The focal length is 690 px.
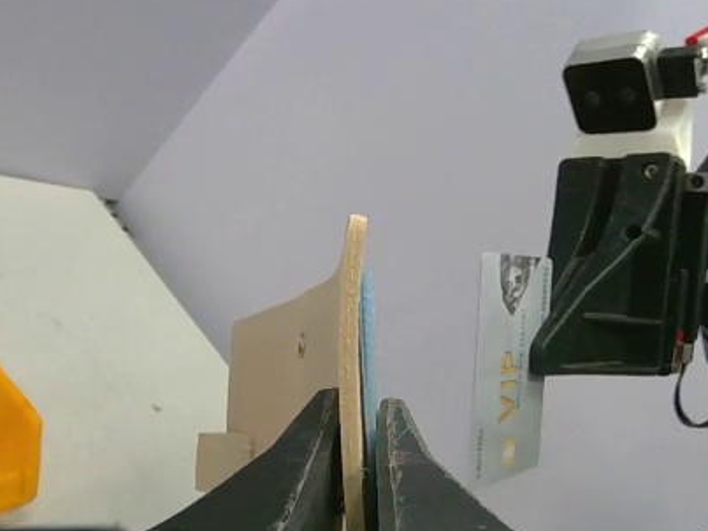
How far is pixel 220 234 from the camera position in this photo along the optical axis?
1.019 meters

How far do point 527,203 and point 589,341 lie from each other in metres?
0.602

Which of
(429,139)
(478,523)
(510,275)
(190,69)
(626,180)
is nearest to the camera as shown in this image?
(478,523)

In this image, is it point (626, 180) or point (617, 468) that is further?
point (617, 468)

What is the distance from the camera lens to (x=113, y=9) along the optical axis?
2.764ft

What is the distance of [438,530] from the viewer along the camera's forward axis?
0.075 m

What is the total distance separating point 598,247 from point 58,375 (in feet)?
1.930

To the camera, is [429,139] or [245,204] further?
[245,204]

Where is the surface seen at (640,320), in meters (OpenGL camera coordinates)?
(0.127, -0.024, -0.299)

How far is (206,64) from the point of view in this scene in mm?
1006

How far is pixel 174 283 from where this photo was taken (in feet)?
3.409

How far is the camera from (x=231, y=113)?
102.6 centimetres

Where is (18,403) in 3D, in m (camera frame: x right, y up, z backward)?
(-0.259, -0.107, -0.534)

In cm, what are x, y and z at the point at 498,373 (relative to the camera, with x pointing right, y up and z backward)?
(5.2, -3.9, -24.5)

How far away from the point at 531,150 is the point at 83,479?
626 mm

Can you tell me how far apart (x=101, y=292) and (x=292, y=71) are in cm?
40.0

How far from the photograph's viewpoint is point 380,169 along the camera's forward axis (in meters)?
0.936

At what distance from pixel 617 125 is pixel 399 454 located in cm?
28.6

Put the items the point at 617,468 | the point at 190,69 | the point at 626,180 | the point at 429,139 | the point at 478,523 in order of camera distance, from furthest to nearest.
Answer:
the point at 190,69 > the point at 429,139 > the point at 617,468 > the point at 626,180 > the point at 478,523

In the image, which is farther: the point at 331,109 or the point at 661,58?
the point at 331,109

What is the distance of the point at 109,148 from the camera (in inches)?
39.60

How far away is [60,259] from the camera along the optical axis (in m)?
0.862

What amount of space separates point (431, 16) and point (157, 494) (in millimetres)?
673
